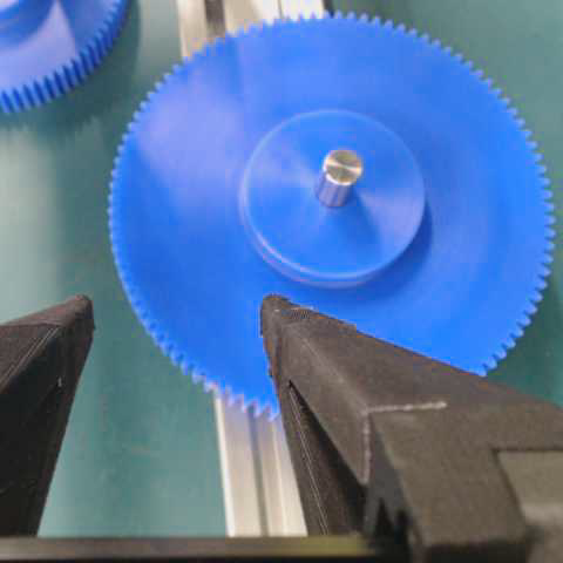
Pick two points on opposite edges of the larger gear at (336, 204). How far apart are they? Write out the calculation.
Actual size ≈ 15.2 cm
Edge pixels: (112, 238), (544, 173)
Apparent size = √((544 - 112)² + (238 - 173)²) = 437 px
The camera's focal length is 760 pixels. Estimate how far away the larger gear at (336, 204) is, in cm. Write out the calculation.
Depth = focal length × actual size / apparent size = 760 × 15.2 / 437 = 26.4 cm
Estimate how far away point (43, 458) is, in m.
0.125
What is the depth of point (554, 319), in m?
0.306
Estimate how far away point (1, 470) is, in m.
0.121
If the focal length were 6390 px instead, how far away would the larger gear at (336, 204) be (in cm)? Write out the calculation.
Depth = focal length × actual size / apparent size = 6390 × 15.2 / 437 = 222.3 cm
